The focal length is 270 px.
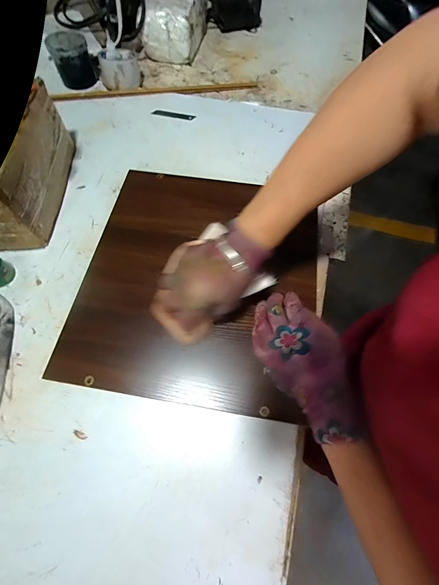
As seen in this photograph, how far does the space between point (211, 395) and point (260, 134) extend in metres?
0.533

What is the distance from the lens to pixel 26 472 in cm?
31.3

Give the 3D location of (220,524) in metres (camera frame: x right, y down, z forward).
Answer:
(0.001, 0.255, 0.298)

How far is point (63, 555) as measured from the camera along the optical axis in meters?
0.284

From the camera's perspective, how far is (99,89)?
643 mm

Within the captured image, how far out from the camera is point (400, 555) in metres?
0.234

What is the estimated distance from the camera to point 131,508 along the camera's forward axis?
301mm

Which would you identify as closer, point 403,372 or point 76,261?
point 403,372

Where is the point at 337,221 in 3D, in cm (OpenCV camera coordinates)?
(21.2, -12.6, 48.6)

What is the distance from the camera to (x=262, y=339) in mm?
336

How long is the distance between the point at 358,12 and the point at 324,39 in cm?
16.0

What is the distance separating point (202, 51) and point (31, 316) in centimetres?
80.3

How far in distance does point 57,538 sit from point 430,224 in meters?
1.936

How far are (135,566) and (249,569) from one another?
0.118 metres

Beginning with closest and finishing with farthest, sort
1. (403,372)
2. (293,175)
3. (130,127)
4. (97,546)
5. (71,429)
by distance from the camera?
(403,372) < (293,175) < (97,546) < (71,429) < (130,127)

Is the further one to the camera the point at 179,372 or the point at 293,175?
the point at 179,372

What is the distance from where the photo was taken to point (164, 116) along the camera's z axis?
600mm

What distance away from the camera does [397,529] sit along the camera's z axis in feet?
0.795

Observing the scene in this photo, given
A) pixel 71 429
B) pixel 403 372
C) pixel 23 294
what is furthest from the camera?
pixel 23 294

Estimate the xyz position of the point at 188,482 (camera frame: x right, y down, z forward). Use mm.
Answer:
(-36, 218, 310)

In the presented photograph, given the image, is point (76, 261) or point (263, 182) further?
point (263, 182)

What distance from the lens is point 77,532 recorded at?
292 millimetres

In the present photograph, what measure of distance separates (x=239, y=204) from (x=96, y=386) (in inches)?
14.01
